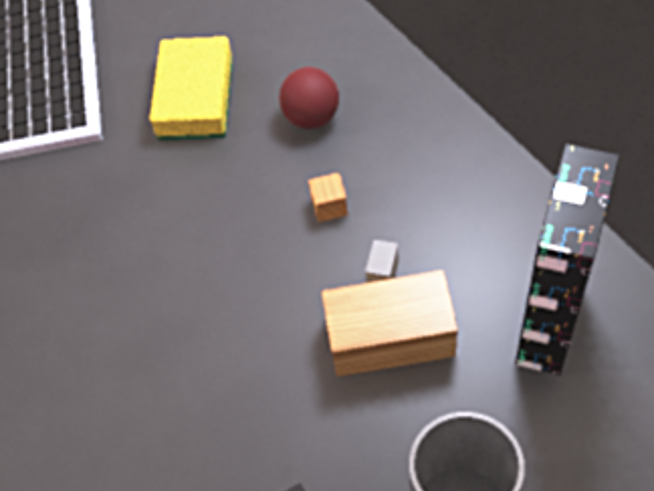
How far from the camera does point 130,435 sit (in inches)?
30.11

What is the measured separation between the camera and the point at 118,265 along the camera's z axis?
858 mm

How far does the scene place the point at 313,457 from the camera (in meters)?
0.740

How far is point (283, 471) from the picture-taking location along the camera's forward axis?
73.6 centimetres

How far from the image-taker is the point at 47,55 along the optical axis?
3.237 feet

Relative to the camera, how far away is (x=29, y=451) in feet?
2.509

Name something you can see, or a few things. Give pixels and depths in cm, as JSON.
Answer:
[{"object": "box", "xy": [566, 257], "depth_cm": 62.5}, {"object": "keyboard", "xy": [27, 13], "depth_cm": 102.3}, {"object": "sponge", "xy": [192, 89], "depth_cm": 92.4}, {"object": "block", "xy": [328, 197], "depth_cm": 84.5}]
